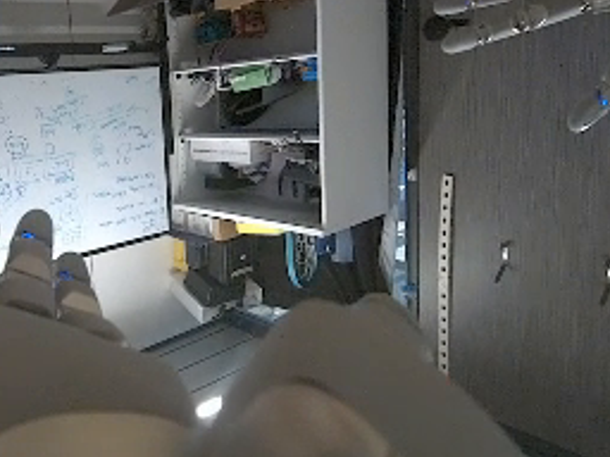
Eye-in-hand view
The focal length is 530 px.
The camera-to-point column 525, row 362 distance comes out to 2.4m.
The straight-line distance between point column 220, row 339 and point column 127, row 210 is 1.0m.
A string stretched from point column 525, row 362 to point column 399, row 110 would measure 1.0m.
